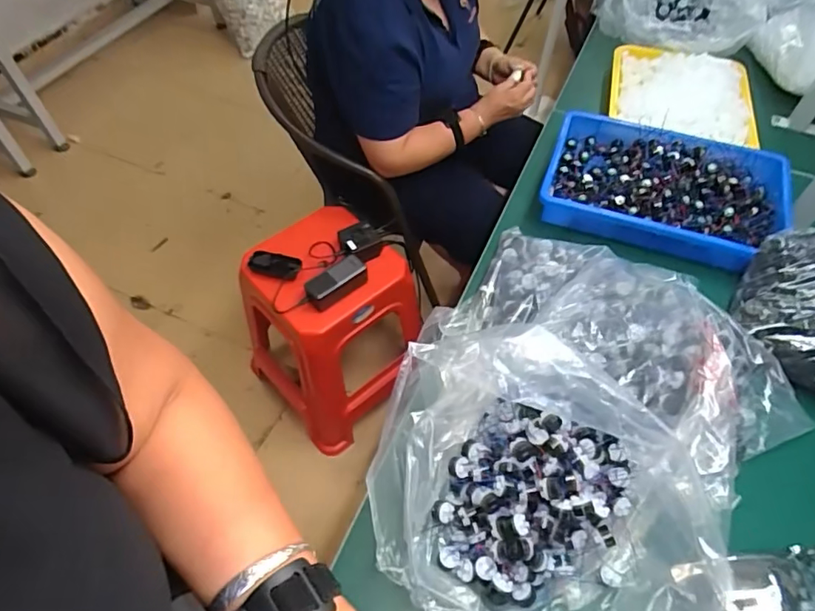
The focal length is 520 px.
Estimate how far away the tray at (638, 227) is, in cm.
86.1
